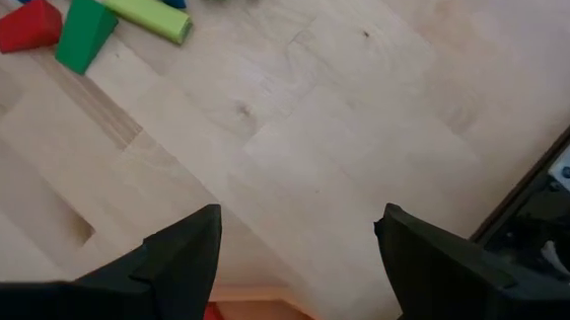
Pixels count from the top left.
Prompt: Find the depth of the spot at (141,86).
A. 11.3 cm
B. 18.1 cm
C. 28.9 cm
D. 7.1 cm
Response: C

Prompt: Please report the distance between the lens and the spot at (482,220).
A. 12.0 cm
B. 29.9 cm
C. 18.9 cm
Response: B

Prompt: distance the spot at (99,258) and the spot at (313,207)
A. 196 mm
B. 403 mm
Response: A

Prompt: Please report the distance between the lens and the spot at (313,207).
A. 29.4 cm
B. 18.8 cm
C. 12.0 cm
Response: A

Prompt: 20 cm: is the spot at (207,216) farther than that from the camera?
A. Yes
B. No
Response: B

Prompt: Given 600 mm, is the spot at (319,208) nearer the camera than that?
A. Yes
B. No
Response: A

